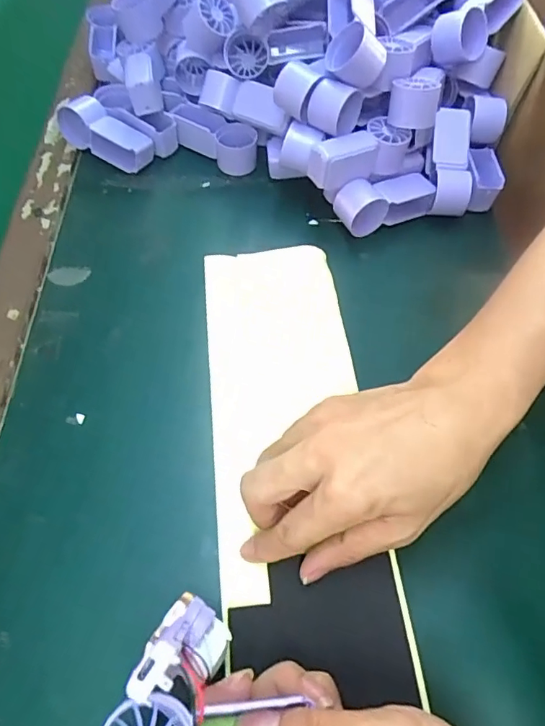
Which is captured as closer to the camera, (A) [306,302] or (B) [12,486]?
(B) [12,486]

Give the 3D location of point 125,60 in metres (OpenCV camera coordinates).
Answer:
(-0.143, -0.294, 0.491)

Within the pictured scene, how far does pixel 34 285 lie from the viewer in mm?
410

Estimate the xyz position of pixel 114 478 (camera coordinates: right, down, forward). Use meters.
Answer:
(-0.106, 0.078, 0.341)

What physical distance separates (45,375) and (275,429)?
172mm

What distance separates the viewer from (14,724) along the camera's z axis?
10.41 inches

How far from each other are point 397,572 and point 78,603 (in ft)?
0.62

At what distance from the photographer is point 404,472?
0.26m

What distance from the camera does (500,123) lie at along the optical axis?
0.46 m

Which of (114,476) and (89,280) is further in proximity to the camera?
(89,280)

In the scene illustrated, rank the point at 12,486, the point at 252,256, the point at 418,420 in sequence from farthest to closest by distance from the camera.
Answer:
the point at 252,256 → the point at 12,486 → the point at 418,420

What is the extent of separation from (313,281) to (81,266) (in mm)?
194

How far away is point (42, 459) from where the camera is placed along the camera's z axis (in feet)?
1.11

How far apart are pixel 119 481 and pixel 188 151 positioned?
13.07 inches

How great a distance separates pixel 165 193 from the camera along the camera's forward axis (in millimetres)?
470

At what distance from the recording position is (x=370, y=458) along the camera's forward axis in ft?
0.84

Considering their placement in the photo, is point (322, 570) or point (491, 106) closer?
point (322, 570)

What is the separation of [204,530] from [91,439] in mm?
99

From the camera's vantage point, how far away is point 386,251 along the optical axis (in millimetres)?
449

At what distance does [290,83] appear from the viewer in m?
0.41

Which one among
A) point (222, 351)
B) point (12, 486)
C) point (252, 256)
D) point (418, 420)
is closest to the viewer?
point (418, 420)

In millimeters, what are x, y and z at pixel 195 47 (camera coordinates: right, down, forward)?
(-72, -297, 476)

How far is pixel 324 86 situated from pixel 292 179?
0.298 ft
